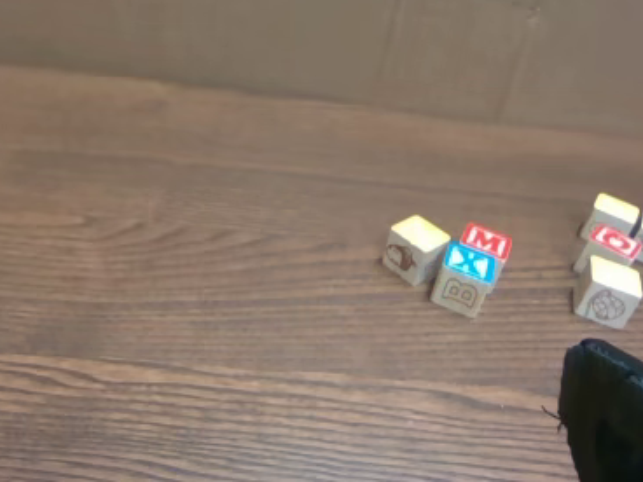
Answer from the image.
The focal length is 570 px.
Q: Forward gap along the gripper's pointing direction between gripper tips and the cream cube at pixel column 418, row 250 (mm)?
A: 231
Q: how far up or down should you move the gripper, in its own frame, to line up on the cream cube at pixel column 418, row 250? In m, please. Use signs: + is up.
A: -0.133
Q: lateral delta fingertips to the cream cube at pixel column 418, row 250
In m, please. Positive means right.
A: +0.099
